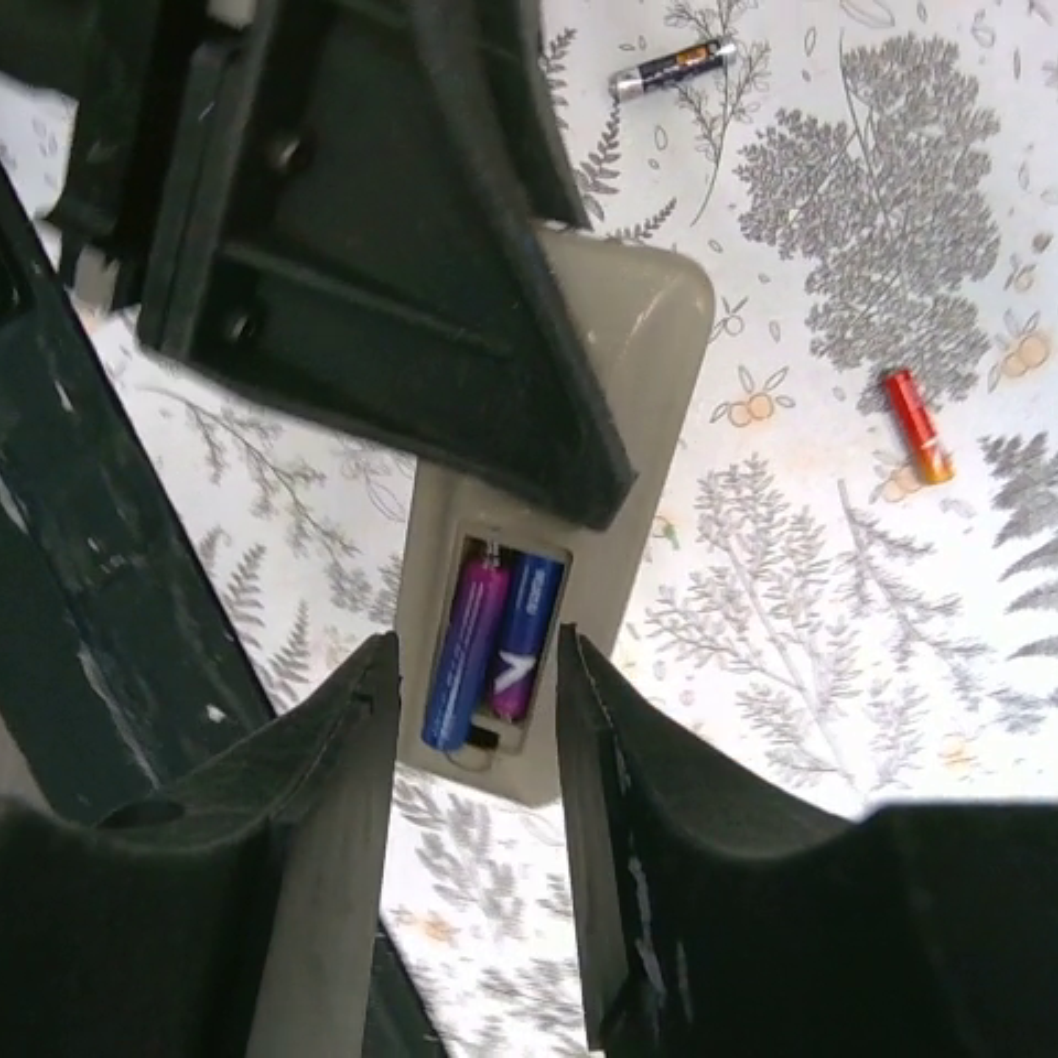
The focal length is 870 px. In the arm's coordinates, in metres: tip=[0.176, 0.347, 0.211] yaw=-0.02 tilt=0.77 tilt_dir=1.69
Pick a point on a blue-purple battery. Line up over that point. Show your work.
Blue-purple battery: pixel (536, 574)
Going straight down, the gripper lands at: (499, 614)
Error right in the picture: about 0.008 m
Error up in the picture: about 0.009 m
Picture right, in the arm's axes = (cos(yaw), sin(yaw)) = (cos(-0.02), sin(-0.02)) = (1.000, -0.020)
Picture up, in the arm's axes = (-sin(yaw), cos(yaw)) = (0.020, 1.000)
Move = error right * picture right + error up * picture up = 0.008 * (1.000, -0.020) + 0.009 * (0.020, 1.000) = (0.008, 0.009) m
New position = tip + move = (0.176, 0.347) + (0.008, 0.009) = (0.184, 0.356) m
Length of the move = sqrt(0.008^2 + 0.009^2) = 0.012 m
Lined up before moving (within 0.02 m)? 0.012 < 0.02, so yes
